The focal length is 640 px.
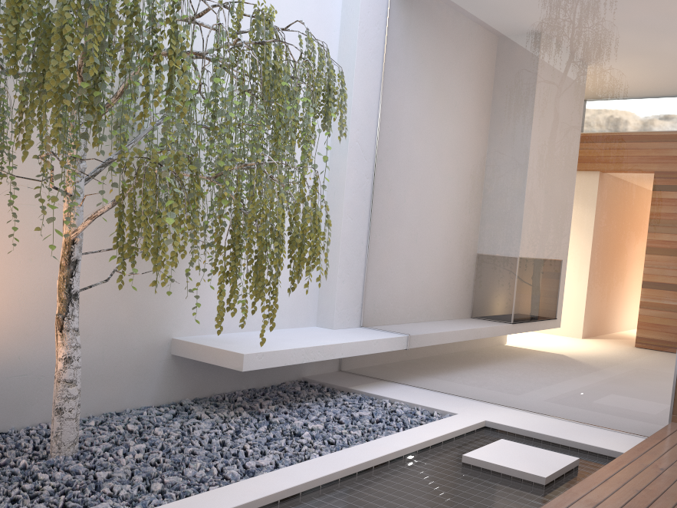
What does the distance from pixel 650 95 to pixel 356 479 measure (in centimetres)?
278

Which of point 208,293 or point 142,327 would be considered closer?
point 142,327

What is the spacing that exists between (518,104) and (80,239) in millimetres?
2697

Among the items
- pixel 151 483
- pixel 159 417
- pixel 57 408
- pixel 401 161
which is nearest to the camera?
pixel 151 483

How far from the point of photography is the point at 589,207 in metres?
3.95

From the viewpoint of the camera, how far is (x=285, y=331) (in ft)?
16.2

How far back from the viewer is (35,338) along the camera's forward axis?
3917mm

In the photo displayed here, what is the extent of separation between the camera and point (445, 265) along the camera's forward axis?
4755 millimetres

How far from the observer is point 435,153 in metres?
4.87

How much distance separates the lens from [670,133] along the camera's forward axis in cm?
359

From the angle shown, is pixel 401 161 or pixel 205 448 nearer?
pixel 205 448

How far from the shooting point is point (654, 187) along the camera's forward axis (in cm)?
364

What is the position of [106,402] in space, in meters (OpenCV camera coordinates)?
(-1.27, 0.87, 4.19)

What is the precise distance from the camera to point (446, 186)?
4776mm

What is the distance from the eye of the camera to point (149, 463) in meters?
3.32

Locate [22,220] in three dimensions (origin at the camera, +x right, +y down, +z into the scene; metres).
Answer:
(-1.53, -0.15, 3.84)

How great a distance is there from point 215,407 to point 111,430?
0.69m

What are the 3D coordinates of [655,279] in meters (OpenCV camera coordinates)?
(1.89, 0.14, 3.61)

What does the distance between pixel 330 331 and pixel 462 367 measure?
1040mm

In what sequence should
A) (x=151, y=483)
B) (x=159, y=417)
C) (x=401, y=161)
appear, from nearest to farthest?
(x=151, y=483)
(x=159, y=417)
(x=401, y=161)

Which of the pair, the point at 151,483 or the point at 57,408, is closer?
the point at 151,483

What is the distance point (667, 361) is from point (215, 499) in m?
2.55

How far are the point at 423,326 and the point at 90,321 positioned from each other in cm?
210
